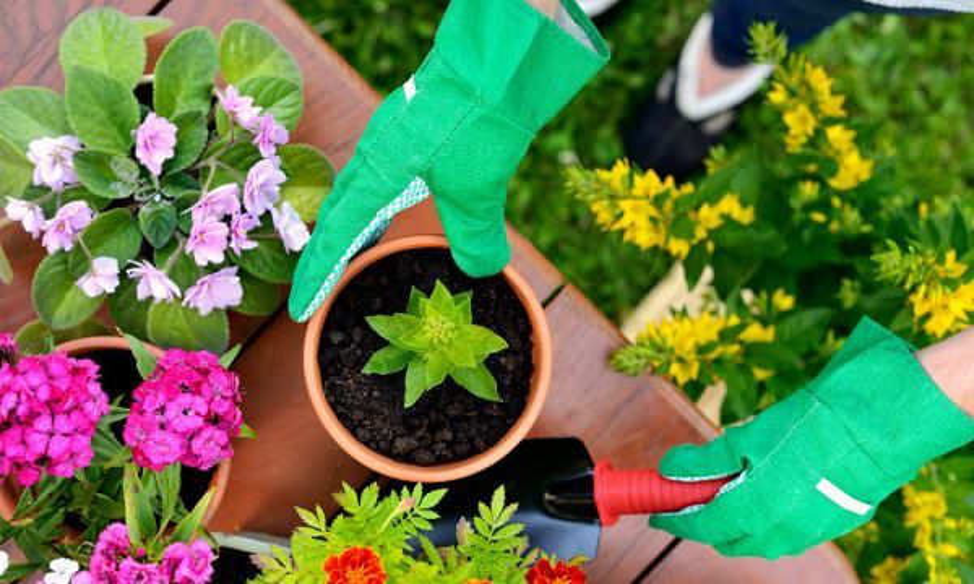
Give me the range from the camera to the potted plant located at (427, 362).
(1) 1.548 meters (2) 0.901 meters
2
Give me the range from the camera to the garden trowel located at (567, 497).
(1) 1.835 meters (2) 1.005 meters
2
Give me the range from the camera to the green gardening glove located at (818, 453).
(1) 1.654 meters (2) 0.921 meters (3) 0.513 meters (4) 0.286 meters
2
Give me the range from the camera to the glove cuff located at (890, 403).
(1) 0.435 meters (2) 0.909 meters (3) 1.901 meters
2
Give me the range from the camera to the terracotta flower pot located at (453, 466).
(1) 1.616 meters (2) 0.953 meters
2
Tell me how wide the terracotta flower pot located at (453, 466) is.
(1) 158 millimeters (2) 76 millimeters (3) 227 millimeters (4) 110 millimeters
1
